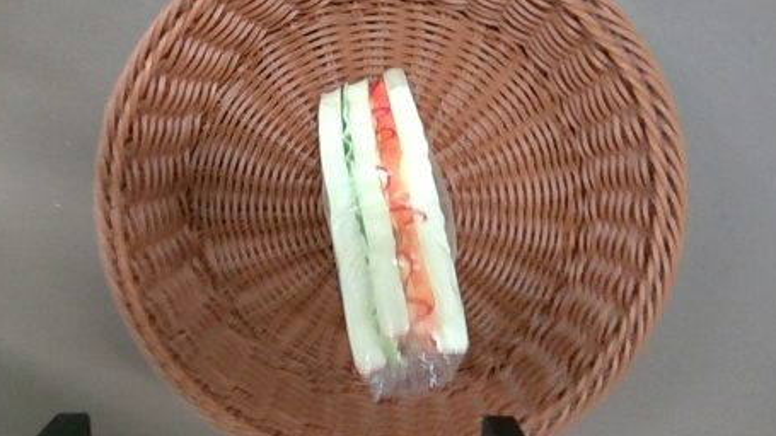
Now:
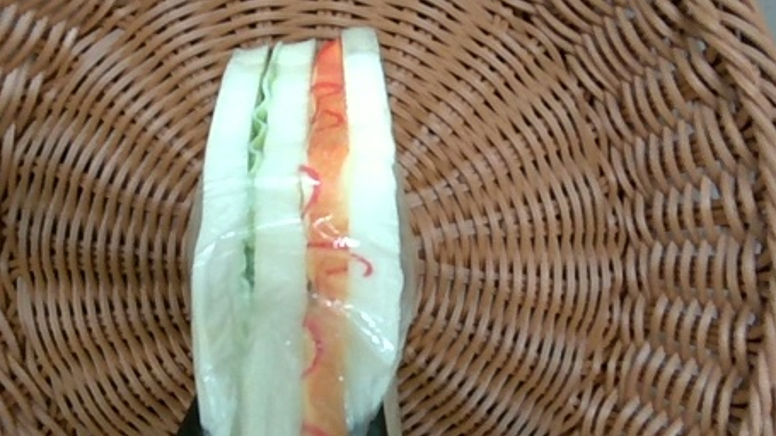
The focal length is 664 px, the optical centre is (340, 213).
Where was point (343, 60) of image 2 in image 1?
[387, 92]
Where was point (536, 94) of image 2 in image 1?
[507, 77]
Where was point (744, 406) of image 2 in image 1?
[650, 253]
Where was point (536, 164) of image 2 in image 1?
[513, 121]
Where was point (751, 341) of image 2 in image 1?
[650, 214]
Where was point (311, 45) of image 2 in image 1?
[366, 83]
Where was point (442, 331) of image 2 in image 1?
[469, 234]
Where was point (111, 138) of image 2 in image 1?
[248, 147]
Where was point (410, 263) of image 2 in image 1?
[443, 195]
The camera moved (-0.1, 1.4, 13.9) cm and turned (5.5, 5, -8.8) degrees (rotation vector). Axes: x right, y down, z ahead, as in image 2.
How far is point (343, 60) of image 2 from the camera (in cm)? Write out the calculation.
Same point in image 1: (387, 92)
Lens distortion: small
Corrected for the turn = (387, 92) rotated by (-5.5, -5, 8.8) degrees = (342, 161)
Shift in y = 161 − 60 = 101 px
Pixels from centre = 161 − 213 = -52 px
Depth = (focal length × move down − pixels from centre × move ahead) ÷ shift = (664 × 1.4 − (-52) × 13.9) ÷ 101 = (929.6 − (-722.8)) ÷ 101 = 1652.4 ÷ 101 = 16.4 cm
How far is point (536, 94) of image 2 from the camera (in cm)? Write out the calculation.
Same point in image 1: (507, 77)
Lens distortion: small
Corrected for the turn = (507, 77) rotated by (-5.5, -5, 8.8) degrees = (458, 166)
Shift in x = 458 − 536 = -78 px
Pixels from centre = 458 − 340 = 118 px
Depth = (focal length × move right − pixels from centre × move ahead) ÷ shift = (664 × (-0.1) − 118 × 13.9) ÷ (-78) = (-66.4 − 1640.2) ÷ (-78) = -1706.6 ÷ (-78) = 21.9 cm
